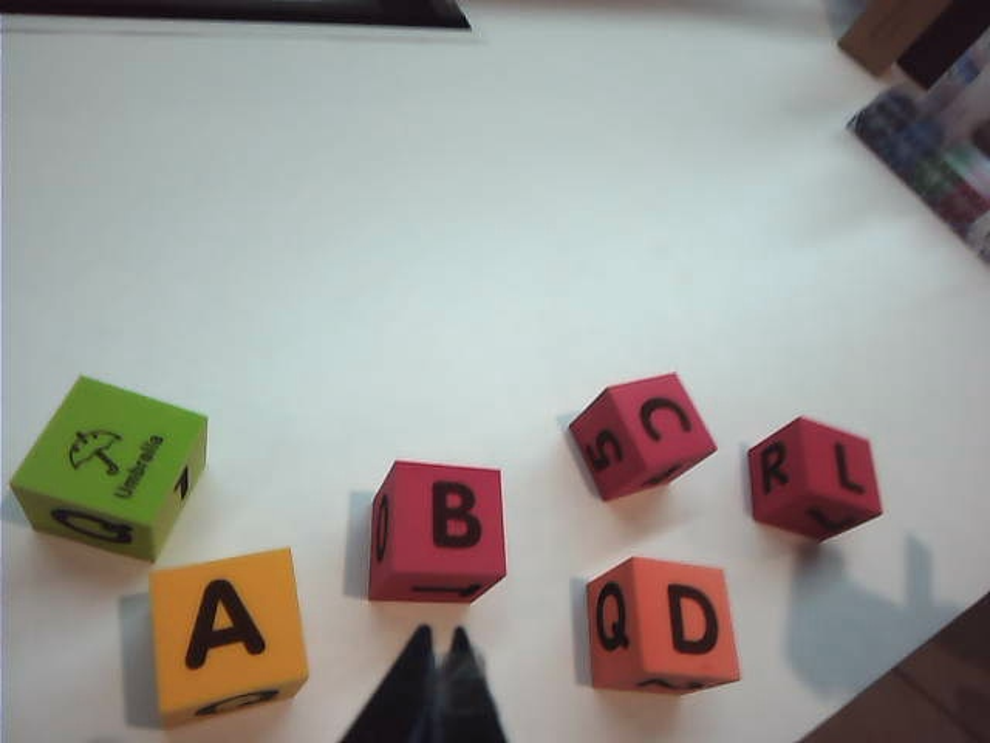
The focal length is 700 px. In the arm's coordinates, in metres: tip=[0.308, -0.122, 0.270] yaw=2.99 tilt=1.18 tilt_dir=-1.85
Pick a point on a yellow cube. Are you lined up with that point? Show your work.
Yellow cube: pixel (228, 635)
Where the gripper would land if lowered straight down: below the image
Error right in the image: about -0.039 m
Error up in the image: about 0.051 m
Image right, in the arm's axes = (cos(yaw), sin(yaw)) = (cos(2.99), sin(2.99)) = (-0.989, 0.151)
Image up, in the arm's axes = (-sin(yaw), cos(yaw)) = (-0.151, -0.989)
Move = error right * image right + error up * image up = -0.039 * (-0.989, 0.151) + 0.051 * (-0.151, -0.989) = (0.031, -0.056) m
Goal = tip + move = (0.308, -0.122) + (0.031, -0.056) = (0.339, -0.178) m
Distance to move = sqrt(0.031^2 + (-0.056)^2) = 0.064 m
Lined up (within 0.02 m)? 0.064 >= 0.02, so no
